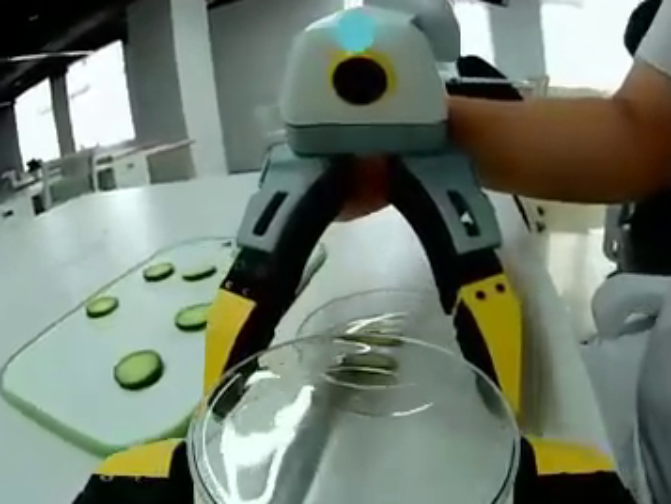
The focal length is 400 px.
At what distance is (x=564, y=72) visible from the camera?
3.630 metres

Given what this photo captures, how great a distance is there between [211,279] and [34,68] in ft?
22.467

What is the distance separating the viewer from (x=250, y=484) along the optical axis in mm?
104

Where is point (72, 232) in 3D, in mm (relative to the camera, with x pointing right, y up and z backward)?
(-489, 35, -621)

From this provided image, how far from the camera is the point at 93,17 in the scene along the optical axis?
12.008 ft

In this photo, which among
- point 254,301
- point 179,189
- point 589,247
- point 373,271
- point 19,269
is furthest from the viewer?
point 589,247

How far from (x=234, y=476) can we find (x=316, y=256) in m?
0.263

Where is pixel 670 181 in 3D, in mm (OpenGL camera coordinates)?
(278, 59, -241)

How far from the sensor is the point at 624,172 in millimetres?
237

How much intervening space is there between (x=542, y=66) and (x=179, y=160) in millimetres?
4112

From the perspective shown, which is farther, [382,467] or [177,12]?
[177,12]

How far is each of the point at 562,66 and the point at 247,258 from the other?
479.8cm

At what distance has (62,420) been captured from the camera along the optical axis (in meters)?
0.173

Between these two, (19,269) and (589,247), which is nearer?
(19,269)

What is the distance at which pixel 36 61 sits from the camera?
13.785 feet

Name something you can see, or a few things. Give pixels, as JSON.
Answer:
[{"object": "round clear petri dish lid", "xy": [356, 442]}]

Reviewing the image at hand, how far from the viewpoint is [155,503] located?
0.070 metres

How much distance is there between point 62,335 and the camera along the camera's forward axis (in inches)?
10.44
